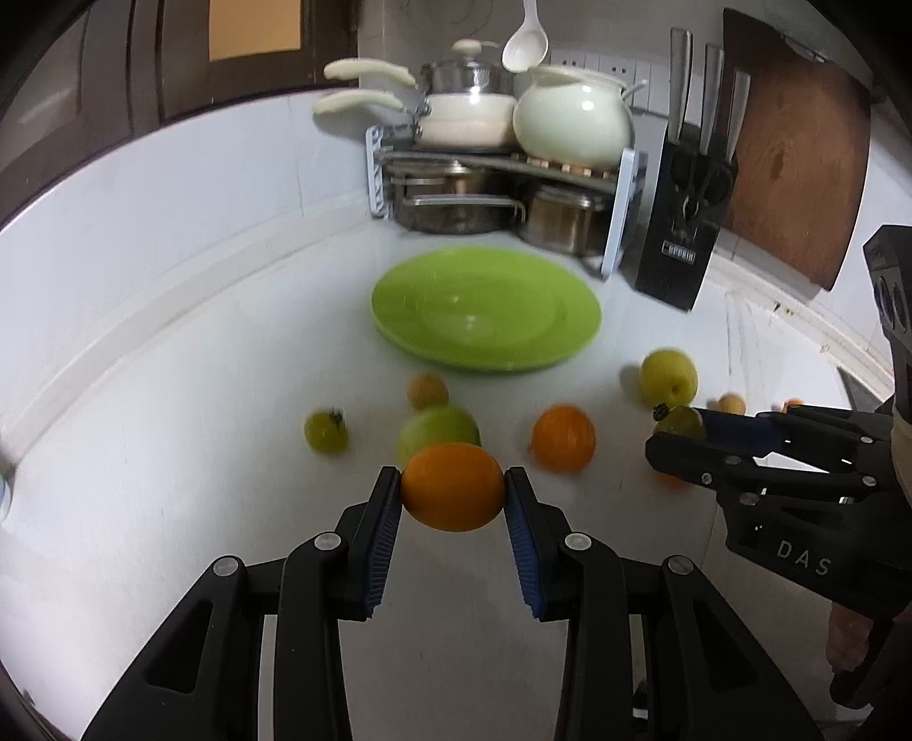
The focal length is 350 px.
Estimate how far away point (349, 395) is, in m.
0.257
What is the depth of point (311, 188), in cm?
44.6
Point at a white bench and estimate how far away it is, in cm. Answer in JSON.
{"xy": [170, 456], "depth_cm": 20.7}
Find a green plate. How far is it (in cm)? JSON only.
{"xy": [485, 317], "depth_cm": 32.3}
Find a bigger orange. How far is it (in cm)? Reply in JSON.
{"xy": [564, 437], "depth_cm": 19.0}
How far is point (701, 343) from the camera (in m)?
0.315
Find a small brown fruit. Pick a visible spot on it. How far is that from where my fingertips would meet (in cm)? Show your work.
Where the fingertips would meet: at (451, 477), depth ≈ 13.1 cm
Small brown fruit: at (428, 391), depth ≈ 23.4 cm
Forward = object depth - fingertip depth = 23.4 - 13.1 = 10.3 cm
Right of the fingertips ≈ -1.6 cm
Down from the fingertips ≈ -3.1 cm
Distance = √(forward² + right² + down²) = √(10.3² + (-1.6)² + (-3.1)²) = 10.9 cm
